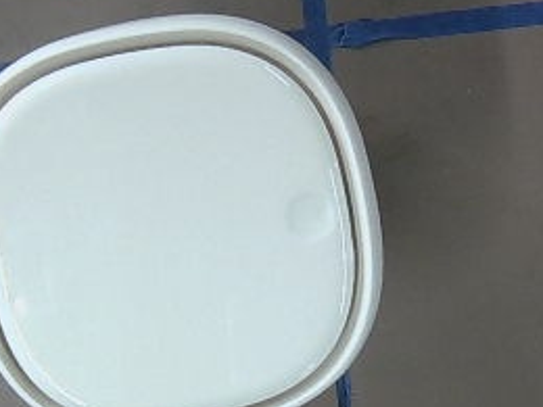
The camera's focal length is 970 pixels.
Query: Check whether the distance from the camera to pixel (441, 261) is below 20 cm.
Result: No.
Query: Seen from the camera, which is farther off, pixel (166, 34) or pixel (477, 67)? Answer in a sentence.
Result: Between pixel (166, 34) and pixel (477, 67), the object deeper in the scene is pixel (477, 67).
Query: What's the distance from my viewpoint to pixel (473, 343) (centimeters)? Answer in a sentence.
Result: The estimated depth of pixel (473, 343) from the camera is 43.9 cm.
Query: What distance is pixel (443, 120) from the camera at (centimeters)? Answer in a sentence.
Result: The distance from the camera to pixel (443, 120) is 42.8 cm.
